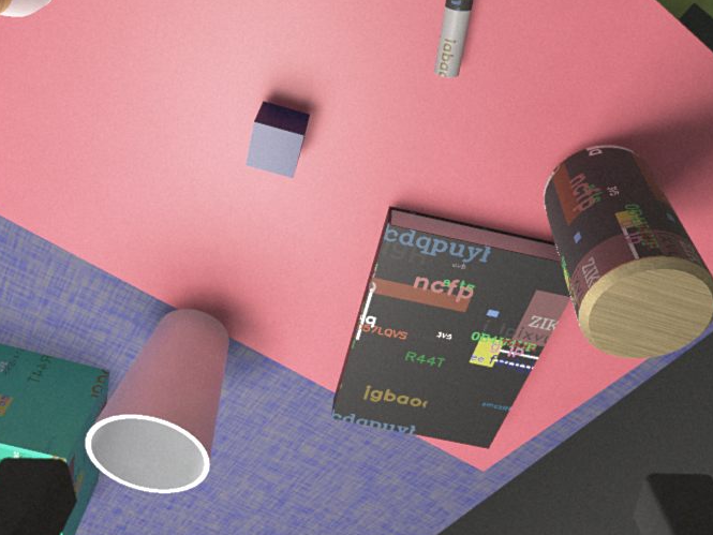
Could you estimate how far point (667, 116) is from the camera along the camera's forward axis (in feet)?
1.28

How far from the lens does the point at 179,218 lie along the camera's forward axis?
457 millimetres

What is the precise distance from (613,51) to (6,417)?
0.48 m

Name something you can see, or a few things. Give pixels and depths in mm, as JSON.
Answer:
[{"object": "bin", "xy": [34, 416], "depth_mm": 505}, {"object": "cube", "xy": [277, 139], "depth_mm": 383}, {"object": "cup", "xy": [169, 397], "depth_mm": 428}, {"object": "battery", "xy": [455, 26], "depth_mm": 352}, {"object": "book", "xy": [448, 328], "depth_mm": 471}, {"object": "can", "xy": [626, 255], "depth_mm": 315}]

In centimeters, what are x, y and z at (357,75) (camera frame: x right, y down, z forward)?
(0.1, -11.2, 38.7)

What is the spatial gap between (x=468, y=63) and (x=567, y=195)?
0.310 ft

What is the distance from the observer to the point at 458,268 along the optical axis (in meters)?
0.44

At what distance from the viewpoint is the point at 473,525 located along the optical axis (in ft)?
2.98

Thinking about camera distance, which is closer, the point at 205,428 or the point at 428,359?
the point at 205,428

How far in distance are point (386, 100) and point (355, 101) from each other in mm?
19

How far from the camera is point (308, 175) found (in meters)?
0.43

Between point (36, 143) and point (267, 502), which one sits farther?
point (267, 502)

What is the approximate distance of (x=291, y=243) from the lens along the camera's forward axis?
1.520 ft

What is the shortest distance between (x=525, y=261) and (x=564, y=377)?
0.464 ft

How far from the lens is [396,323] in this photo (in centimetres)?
47.1

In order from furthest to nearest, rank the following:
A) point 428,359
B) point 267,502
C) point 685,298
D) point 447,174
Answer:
point 267,502 → point 428,359 → point 447,174 → point 685,298

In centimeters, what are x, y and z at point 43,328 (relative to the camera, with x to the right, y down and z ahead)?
(-25.1, 4.9, 53.2)

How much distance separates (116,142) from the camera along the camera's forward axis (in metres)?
0.42
